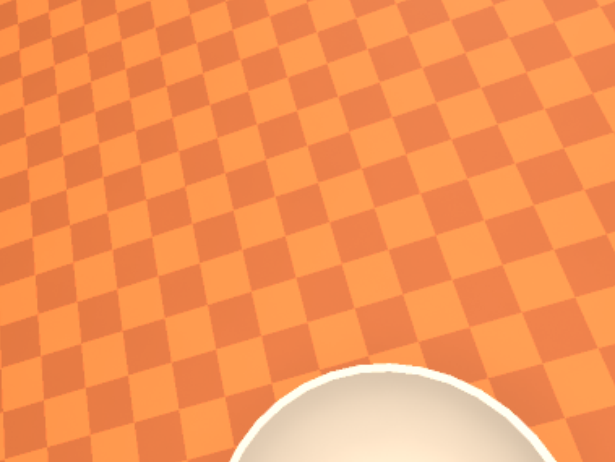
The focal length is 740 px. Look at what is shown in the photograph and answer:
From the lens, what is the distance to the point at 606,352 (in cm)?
30.2

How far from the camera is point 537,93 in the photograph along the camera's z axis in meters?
0.35

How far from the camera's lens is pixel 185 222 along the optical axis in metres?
0.36

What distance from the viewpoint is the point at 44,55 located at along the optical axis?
429 mm

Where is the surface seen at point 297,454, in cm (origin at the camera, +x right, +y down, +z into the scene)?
(-0.4, 8.8, 29.6)

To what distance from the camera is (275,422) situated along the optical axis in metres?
0.29

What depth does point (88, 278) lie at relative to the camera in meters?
0.36

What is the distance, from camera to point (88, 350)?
34.9 cm

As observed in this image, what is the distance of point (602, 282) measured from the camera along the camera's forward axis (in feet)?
1.02

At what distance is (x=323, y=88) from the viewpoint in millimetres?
377

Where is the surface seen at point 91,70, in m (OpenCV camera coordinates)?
(-0.126, -0.094, 0.417)
